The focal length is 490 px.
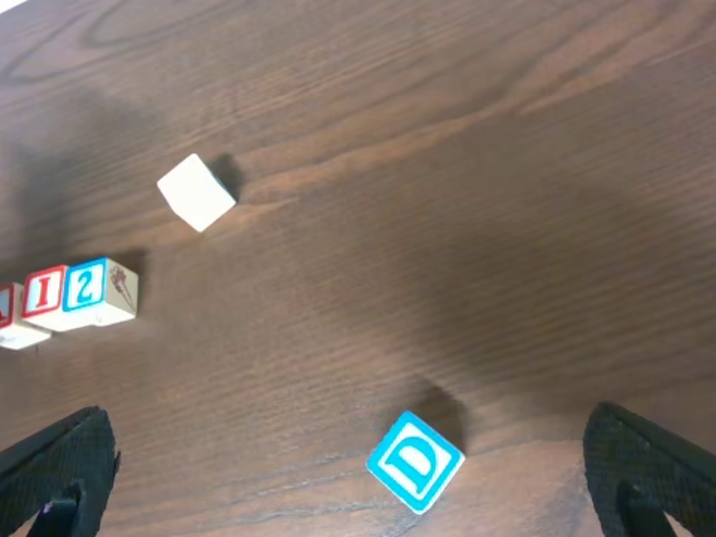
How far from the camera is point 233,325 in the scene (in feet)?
0.910

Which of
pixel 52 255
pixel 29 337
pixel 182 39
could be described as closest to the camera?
pixel 29 337

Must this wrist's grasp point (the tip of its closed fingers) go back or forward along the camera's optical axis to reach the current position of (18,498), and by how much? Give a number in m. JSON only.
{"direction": "back", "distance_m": 0.026}

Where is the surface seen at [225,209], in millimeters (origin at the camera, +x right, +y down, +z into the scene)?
(-84, -37, 305)

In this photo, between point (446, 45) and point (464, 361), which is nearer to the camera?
point (464, 361)

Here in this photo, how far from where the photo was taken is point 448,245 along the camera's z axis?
26.4cm

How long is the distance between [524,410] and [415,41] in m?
0.242

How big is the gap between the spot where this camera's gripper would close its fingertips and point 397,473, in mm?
118

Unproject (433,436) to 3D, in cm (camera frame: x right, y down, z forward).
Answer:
(3.1, 7.0, 20.2)

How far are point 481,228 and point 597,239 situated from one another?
5.7 cm

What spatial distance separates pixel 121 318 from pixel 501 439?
0.228 m

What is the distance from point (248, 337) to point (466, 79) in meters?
0.205

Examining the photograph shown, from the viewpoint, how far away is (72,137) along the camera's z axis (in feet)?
1.226

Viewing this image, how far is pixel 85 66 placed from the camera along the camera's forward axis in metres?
0.403

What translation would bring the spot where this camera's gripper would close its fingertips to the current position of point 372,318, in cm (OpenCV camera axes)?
(1.1, -0.8, 16.5)

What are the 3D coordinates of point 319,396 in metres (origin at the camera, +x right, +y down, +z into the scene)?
(-0.020, 0.066, 0.251)

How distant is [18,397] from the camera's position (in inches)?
11.63

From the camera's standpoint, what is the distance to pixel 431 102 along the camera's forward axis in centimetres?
30.2

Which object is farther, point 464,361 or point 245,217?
point 245,217

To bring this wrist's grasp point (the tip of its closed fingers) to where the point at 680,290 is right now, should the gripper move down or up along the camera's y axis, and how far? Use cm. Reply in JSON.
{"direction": "up", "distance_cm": 2.4}

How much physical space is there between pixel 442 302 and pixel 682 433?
4.59 inches

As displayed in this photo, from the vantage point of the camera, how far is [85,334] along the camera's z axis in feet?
0.986

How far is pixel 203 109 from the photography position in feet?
1.144

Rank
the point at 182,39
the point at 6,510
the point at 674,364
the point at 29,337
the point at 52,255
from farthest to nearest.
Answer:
1. the point at 182,39
2. the point at 52,255
3. the point at 29,337
4. the point at 674,364
5. the point at 6,510

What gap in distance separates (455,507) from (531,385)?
0.065 m

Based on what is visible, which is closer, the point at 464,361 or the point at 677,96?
the point at 464,361

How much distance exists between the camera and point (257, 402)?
0.257m
